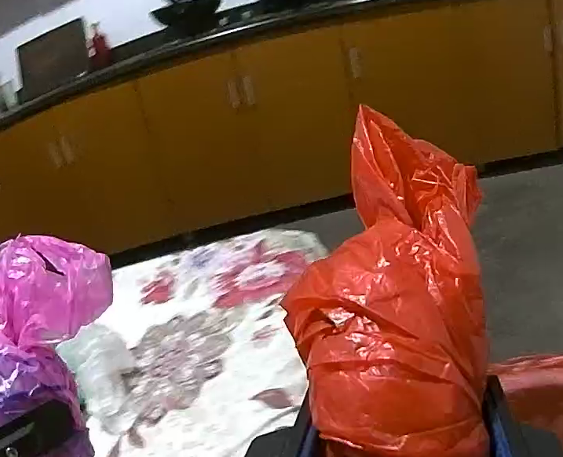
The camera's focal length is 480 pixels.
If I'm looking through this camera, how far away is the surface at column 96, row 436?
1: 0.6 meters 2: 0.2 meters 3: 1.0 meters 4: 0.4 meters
4
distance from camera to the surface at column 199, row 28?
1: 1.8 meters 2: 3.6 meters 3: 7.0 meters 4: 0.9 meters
1
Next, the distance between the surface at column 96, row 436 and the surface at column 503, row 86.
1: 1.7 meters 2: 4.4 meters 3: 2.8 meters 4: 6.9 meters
1
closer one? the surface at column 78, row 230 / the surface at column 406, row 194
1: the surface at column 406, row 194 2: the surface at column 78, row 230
1
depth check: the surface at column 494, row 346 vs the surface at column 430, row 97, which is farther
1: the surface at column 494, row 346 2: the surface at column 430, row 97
2
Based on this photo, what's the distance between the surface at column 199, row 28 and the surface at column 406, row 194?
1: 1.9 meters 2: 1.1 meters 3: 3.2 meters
1
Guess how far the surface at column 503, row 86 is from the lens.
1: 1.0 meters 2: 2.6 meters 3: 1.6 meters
3
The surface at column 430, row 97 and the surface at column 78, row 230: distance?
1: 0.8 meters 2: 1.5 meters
2
